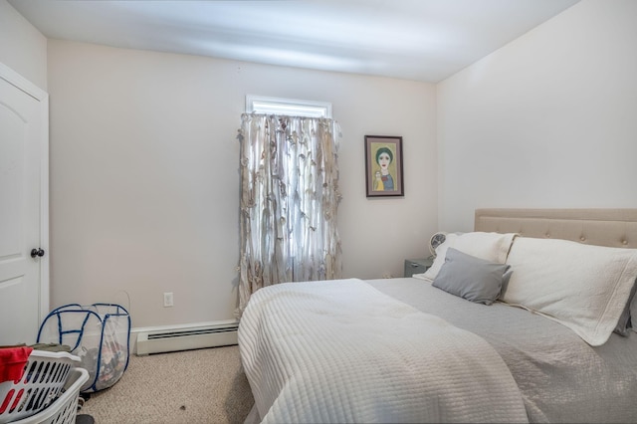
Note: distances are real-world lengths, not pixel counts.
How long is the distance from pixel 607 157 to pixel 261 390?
7.94 ft

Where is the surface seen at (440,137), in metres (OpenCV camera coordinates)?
(1.34, -0.82, 3.52)

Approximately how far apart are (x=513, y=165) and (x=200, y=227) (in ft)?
8.98

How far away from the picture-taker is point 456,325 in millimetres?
1547

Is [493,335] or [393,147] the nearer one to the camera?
[493,335]

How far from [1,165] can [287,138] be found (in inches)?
79.0

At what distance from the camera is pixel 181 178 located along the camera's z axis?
111 inches

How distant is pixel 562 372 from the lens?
133 cm

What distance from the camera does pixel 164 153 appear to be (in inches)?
110

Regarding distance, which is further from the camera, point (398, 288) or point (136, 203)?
point (136, 203)

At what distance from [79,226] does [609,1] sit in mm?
4062

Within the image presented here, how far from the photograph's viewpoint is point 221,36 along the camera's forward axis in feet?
8.23

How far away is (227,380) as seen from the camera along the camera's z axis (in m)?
2.22

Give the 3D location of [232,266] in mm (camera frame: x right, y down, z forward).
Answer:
(-795, 501, 2947)

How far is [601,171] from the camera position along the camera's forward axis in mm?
2031

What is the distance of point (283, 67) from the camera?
307 cm

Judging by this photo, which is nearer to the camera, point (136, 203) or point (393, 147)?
point (136, 203)

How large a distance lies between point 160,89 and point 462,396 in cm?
304

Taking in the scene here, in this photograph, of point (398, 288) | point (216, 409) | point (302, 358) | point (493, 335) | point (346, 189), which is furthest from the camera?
point (346, 189)

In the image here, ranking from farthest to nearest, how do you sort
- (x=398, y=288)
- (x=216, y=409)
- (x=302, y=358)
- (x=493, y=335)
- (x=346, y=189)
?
1. (x=346, y=189)
2. (x=398, y=288)
3. (x=216, y=409)
4. (x=493, y=335)
5. (x=302, y=358)

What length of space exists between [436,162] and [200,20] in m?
2.64

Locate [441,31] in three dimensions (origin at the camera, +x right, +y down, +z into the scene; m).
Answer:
(0.95, -1.40, 2.47)

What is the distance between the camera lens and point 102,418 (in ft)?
6.00
